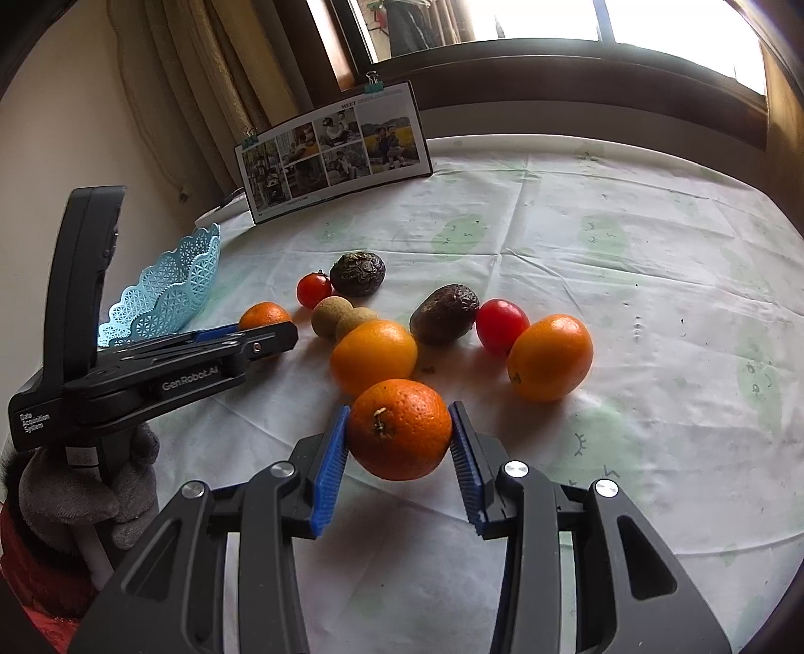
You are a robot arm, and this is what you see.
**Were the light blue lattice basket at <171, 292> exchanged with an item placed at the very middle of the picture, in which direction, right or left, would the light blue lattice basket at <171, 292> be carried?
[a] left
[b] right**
[b] right

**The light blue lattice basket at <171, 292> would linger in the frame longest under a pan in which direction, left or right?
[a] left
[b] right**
[a] left

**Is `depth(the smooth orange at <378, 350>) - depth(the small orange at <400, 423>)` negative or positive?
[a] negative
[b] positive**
[b] positive

